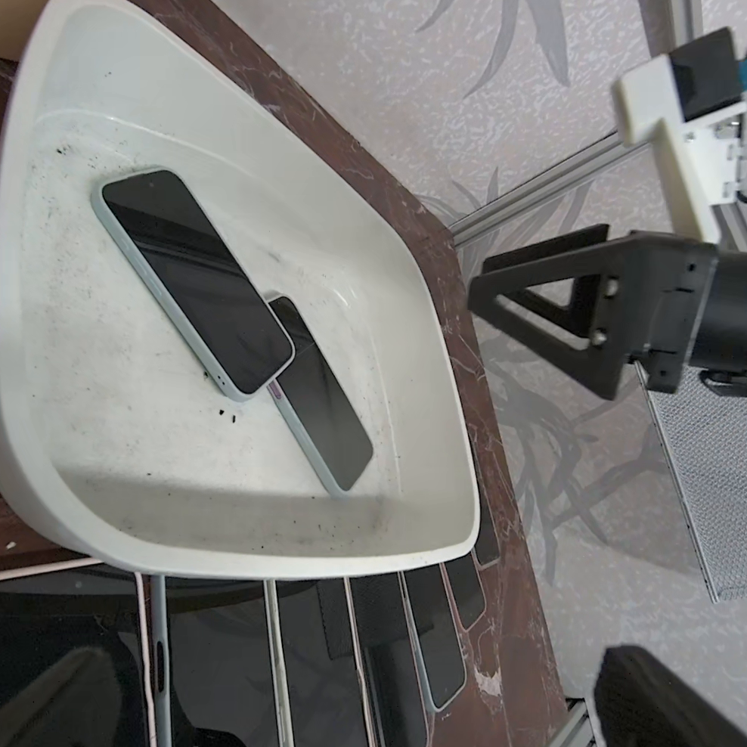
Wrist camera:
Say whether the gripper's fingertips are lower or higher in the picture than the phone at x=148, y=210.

Lower

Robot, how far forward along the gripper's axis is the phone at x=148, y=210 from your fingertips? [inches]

10.4 inches

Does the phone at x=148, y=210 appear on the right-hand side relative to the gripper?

Nope

